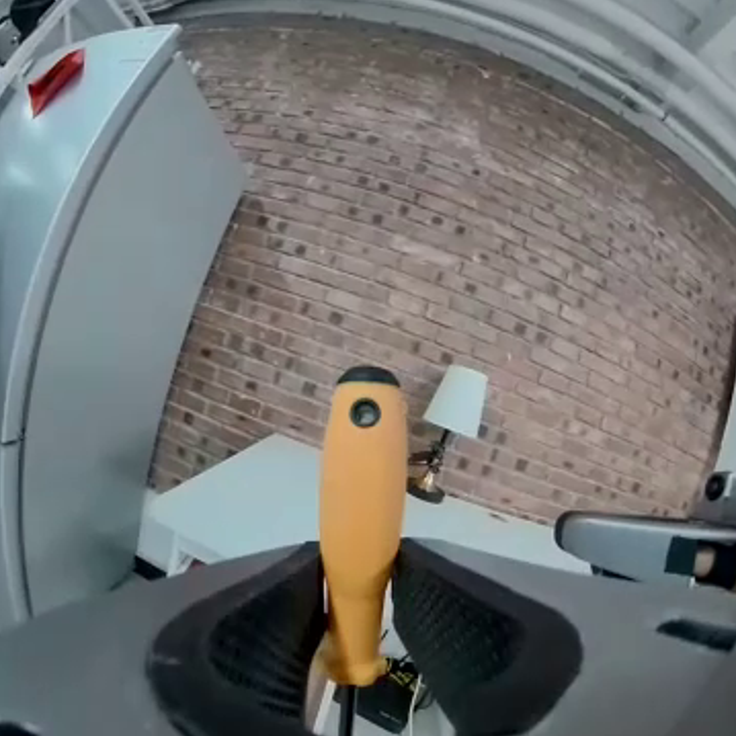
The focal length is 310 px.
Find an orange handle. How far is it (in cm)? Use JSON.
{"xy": [363, 460], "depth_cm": 8.8}
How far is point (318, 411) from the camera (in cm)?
96.6
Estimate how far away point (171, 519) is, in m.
0.37
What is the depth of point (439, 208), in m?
0.92
